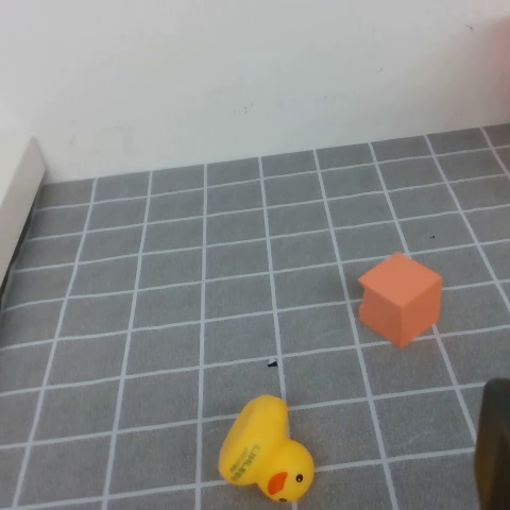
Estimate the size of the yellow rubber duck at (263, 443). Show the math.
Real size ≈ 4.4 cm
Edge pixels: (230, 431), (312, 462)
Size in pixels = √((312 - 230)² + (462 - 431)²) = 88 px
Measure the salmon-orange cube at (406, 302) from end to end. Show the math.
Real size ≈ 5.7 cm
Edge pixels: (365, 274), (435, 322)
Size in pixels = √((435 - 365)² + (322 - 274)²) = 85 px
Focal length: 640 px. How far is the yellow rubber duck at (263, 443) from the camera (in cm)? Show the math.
Distance = focal length × real size / size in pixels = 640 × 4.4 / 88 = 32.0 cm
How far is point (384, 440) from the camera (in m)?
0.358
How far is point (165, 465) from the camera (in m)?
0.352
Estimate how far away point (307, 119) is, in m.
0.557
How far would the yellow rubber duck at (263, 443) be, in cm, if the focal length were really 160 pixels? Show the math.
Distance = focal length × real size / size in pixels = 160 × 4.4 / 88 = 8.0 cm
